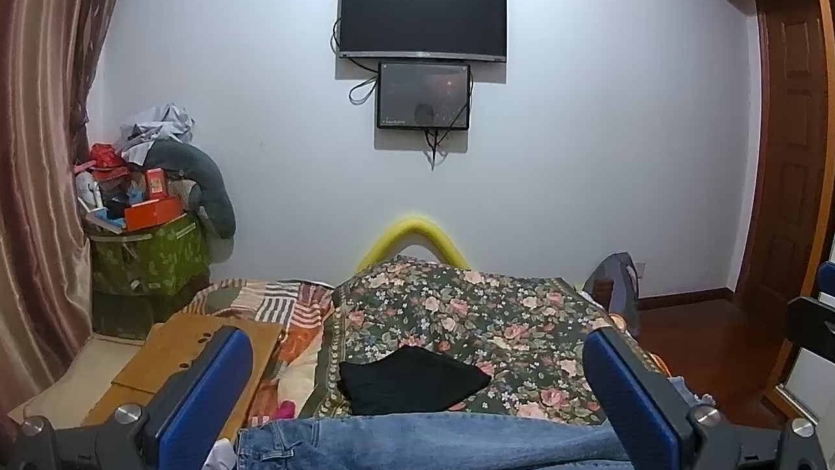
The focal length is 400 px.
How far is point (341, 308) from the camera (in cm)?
100.5
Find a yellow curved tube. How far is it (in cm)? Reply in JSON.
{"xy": [412, 237], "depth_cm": 185.5}
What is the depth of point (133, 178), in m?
1.456
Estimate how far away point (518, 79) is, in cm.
172.6
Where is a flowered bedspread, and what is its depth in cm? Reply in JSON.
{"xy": [512, 324], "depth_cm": 93.0}
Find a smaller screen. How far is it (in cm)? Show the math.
Pixel: (423, 95)
Opposite edges: (377, 94), (469, 98)
Span in pixels = √((469 - 377)² + (98 - 94)²) = 92 px
Actual span ≈ 39.9 cm
Distance = focal length × actual span / span in pixels = 400 × 39.9 / 92 = 173.5 cm
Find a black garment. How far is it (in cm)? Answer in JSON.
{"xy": [409, 379], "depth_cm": 72.8}
